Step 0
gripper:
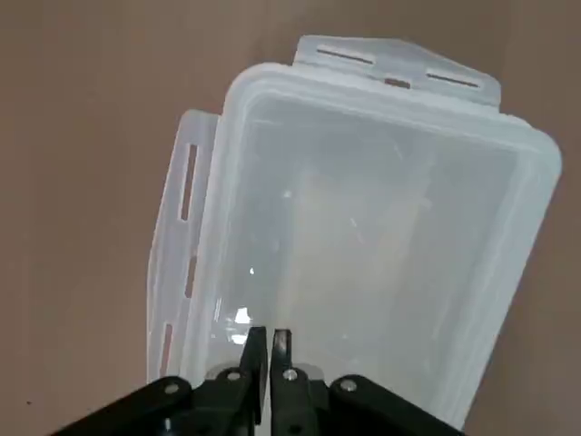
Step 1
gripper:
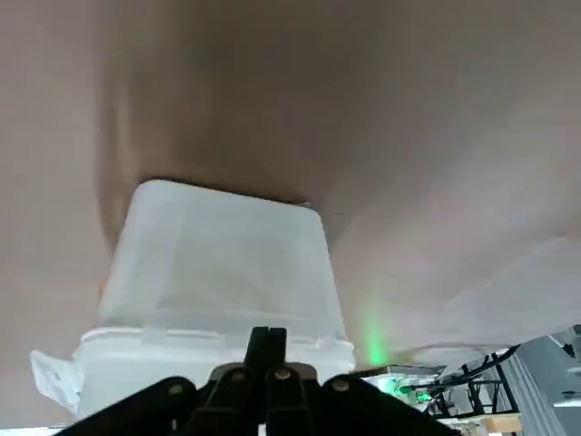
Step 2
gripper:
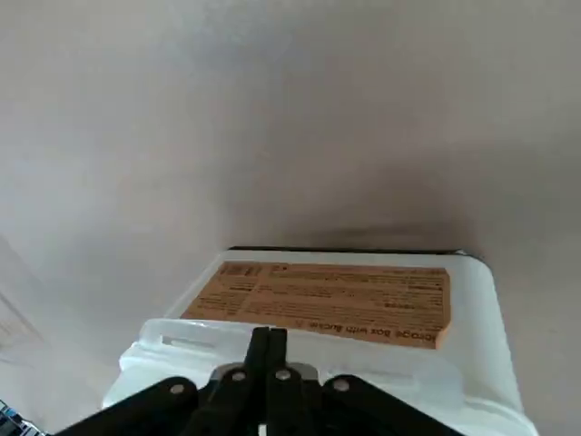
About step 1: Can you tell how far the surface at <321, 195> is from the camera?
25.3 cm
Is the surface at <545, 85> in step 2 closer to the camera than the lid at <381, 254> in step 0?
Yes
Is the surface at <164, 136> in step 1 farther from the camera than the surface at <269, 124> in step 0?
No
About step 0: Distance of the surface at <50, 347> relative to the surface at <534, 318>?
43.6 cm
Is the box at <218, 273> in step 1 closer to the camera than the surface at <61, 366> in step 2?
Yes
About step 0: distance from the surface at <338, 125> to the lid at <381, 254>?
11.0 cm
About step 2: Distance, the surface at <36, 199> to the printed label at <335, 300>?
32.6 cm
